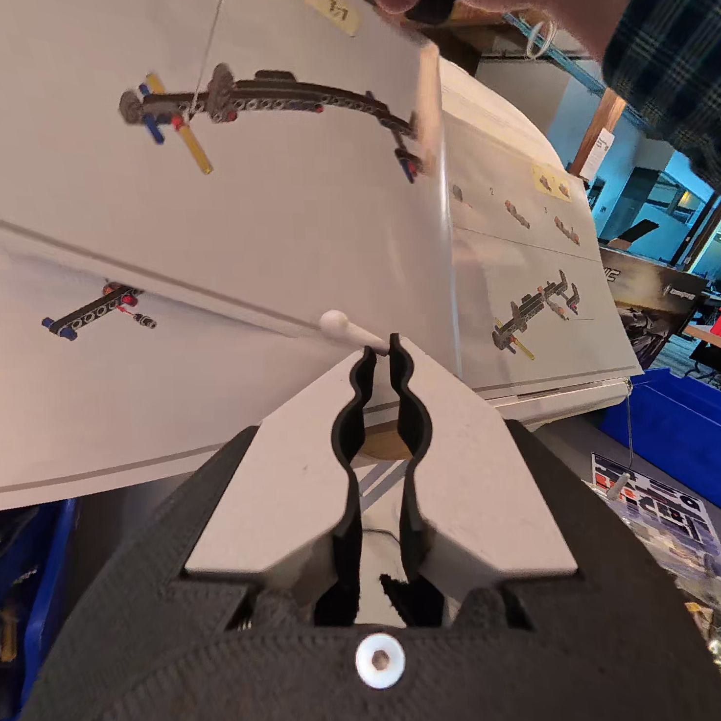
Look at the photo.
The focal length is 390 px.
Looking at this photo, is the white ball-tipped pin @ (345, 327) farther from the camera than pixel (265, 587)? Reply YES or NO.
YES.

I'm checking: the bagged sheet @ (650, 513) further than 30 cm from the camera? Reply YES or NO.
YES.

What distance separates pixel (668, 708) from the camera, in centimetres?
It's roughly 4.3 cm from the lens.

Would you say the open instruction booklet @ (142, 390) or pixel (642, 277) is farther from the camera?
My answer is pixel (642, 277).

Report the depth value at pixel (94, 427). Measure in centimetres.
Roughly 15.6 cm.

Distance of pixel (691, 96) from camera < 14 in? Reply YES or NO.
YES.

